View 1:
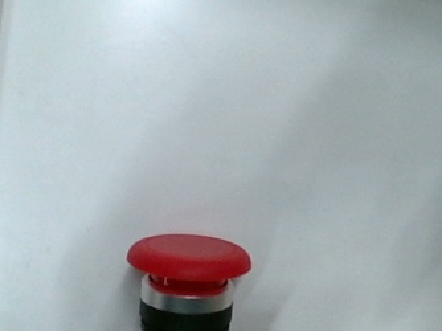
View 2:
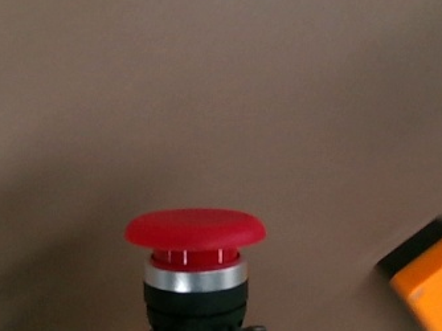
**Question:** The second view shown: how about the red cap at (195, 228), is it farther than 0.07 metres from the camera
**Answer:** yep

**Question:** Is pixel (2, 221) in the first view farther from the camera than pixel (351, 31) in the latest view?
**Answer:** nope

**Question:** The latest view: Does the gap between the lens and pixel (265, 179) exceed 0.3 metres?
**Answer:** yep

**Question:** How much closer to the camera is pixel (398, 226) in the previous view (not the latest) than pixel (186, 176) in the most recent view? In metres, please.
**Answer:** 0.220 metres

